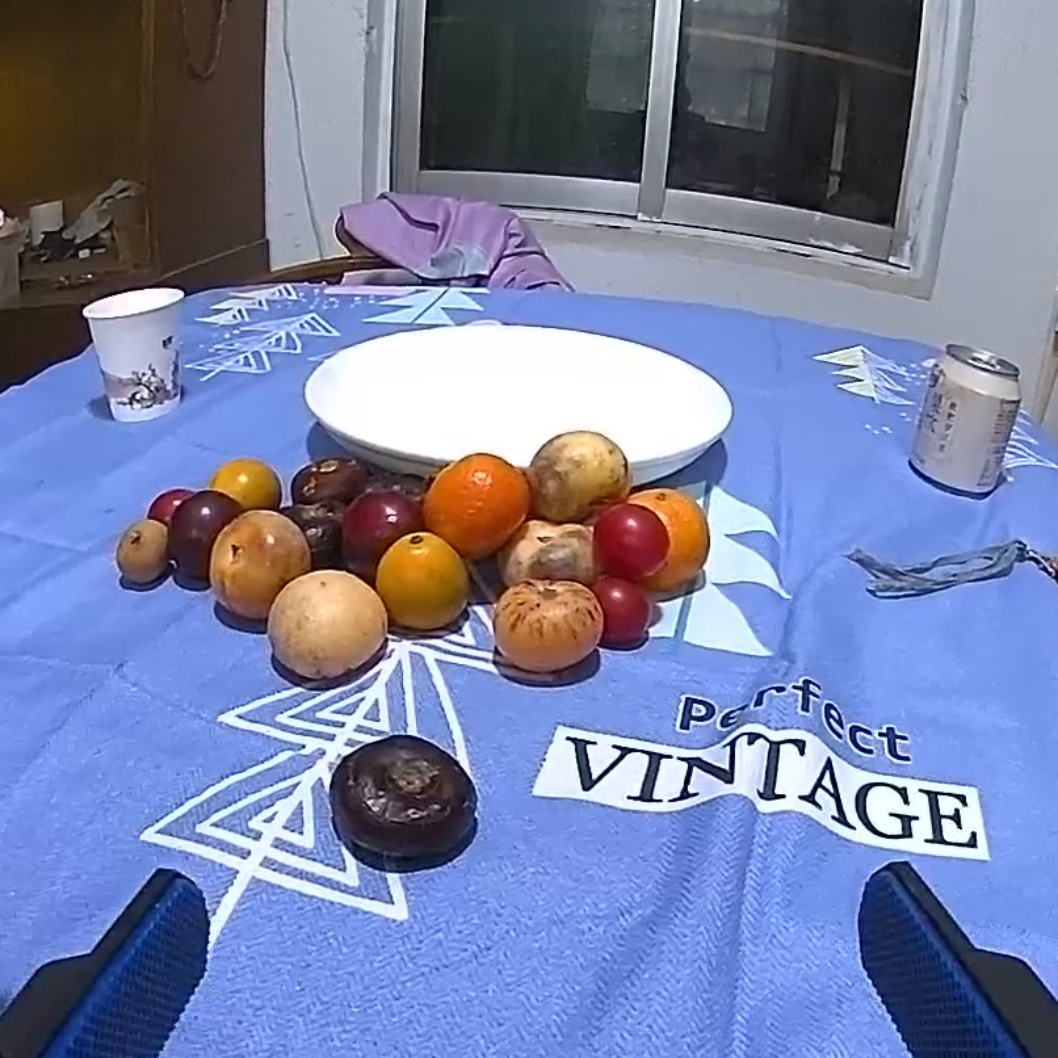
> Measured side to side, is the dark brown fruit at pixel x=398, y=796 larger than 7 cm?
no
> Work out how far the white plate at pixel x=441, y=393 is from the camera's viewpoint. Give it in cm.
Close to 53 cm.
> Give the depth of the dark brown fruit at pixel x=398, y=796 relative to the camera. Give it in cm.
Maybe 23 cm.
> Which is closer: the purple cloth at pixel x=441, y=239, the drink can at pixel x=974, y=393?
Going with the drink can.
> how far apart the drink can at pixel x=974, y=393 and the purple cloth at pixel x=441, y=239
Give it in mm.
Estimated: 1057 mm.
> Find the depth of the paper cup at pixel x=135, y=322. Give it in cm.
Around 46 cm.
